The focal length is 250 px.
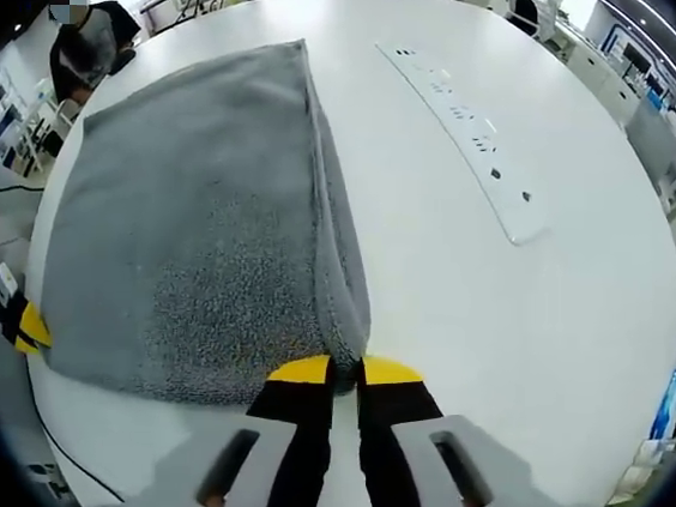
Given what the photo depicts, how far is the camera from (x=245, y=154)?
15.8 centimetres

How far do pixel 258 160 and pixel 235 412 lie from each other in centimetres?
16.0

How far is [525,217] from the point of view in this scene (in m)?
0.156

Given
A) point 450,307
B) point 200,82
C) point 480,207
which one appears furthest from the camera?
point 200,82

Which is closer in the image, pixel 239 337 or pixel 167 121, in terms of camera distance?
pixel 239 337

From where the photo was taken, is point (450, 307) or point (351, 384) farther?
point (450, 307)

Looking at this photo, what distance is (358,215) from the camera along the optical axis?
155 millimetres

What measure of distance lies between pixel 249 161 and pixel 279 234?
6.0 centimetres

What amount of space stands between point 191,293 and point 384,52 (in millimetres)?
318

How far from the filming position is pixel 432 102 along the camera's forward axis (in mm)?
196

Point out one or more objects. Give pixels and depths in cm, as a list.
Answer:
- towel (194, 240): 13.9 cm

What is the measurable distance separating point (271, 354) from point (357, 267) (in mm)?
66

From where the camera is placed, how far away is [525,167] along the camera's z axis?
17.3cm

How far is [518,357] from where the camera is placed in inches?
4.86

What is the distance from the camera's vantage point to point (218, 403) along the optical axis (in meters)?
0.113

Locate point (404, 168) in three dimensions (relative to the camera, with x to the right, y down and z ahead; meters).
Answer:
(0.047, -0.060, 0.168)

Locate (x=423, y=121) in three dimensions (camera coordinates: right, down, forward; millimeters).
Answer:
(73, -111, 186)

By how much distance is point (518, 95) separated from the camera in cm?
21.5
